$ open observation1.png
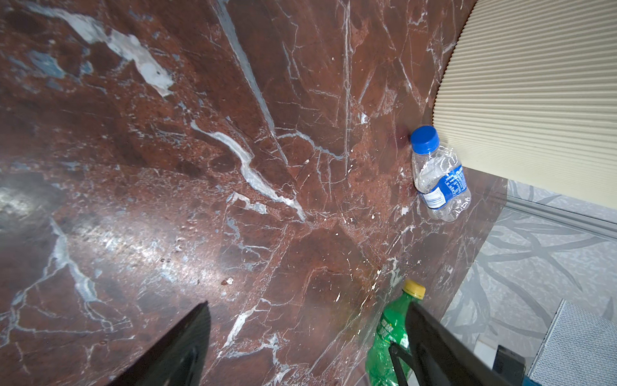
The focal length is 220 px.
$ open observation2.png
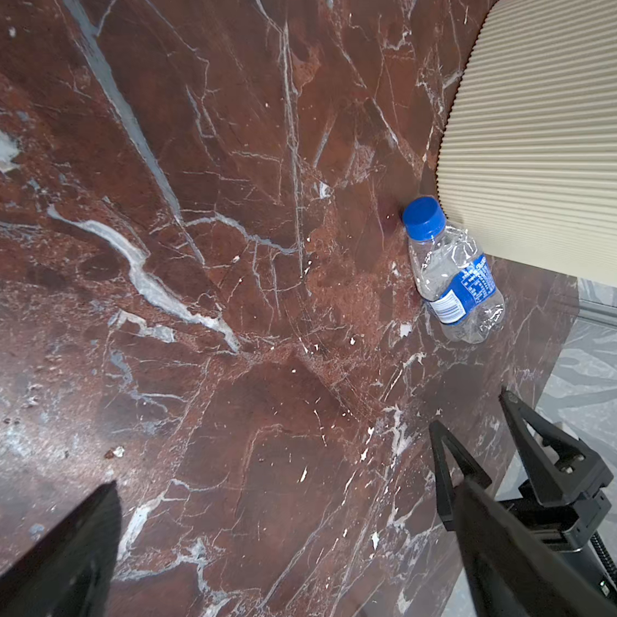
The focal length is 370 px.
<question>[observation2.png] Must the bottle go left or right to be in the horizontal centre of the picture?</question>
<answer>left</answer>
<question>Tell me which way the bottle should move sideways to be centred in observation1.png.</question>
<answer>left</answer>
